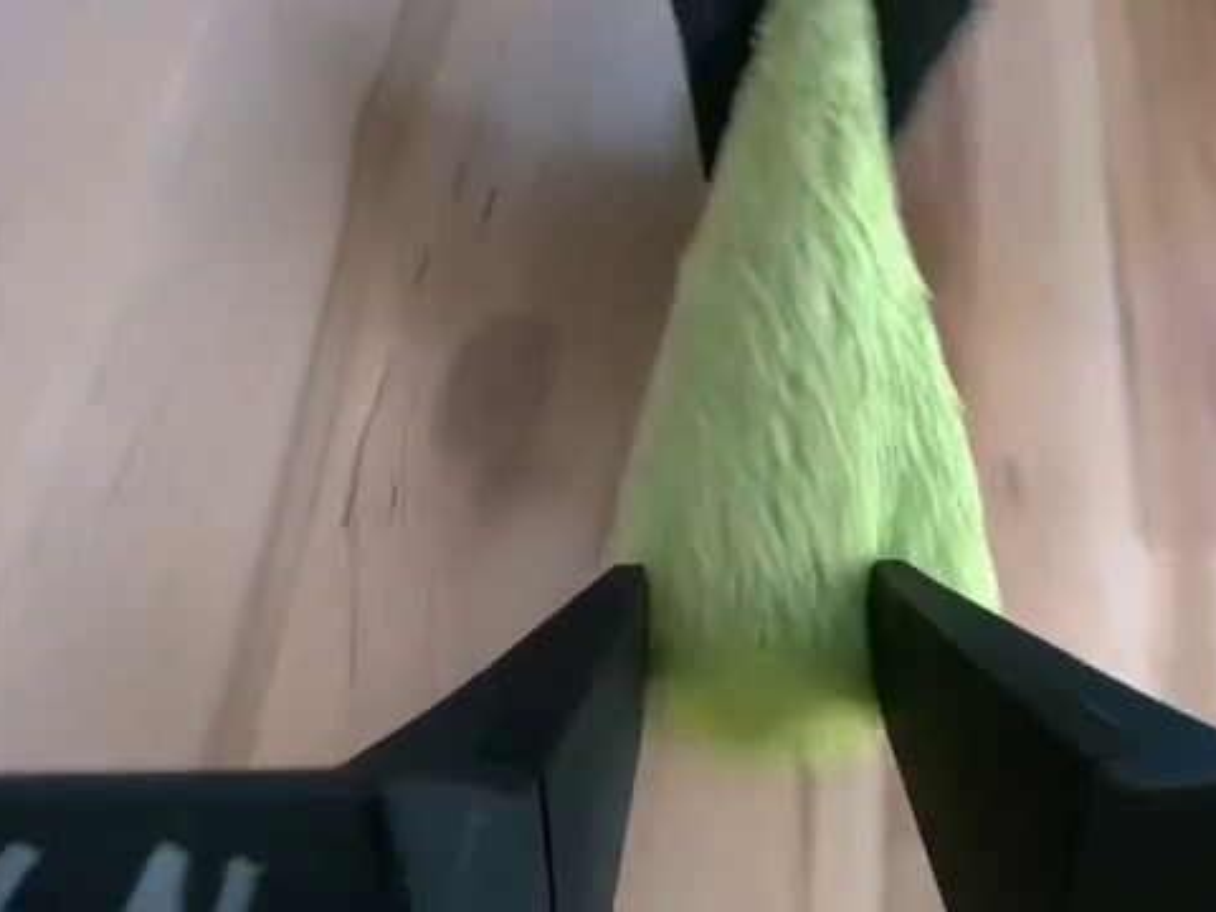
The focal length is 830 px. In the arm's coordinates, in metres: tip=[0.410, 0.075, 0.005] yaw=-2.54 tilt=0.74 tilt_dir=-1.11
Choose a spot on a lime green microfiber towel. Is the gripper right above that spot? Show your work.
Lime green microfiber towel: at (801, 477)
Going straight down, the gripper lands at: (758, 599)
Error right in the image ≈ 0.004 m
Error up in the image ≈ 0.013 m
Image right, in the arm's axes = (cos(yaw), sin(yaw)) = (cos(-2.54), sin(-2.54)) = (-0.824, -0.566)
Image up, in the arm's axes = (-sin(yaw), cos(yaw)) = (0.566, -0.824)
Move = error right × image right + error up × image up = 0.004 × (-0.824, -0.566) + 0.013 × (0.566, -0.824) = (0.004, -0.013) m
Goal = tip + move = (0.410, 0.075) + (0.004, -0.013) = (0.414, 0.062) m
Length of the move = √(0.004² + (-0.013)²) = 0.014 m
Lined up (within 0.02 m)? 0.014 < 0.02, so yes
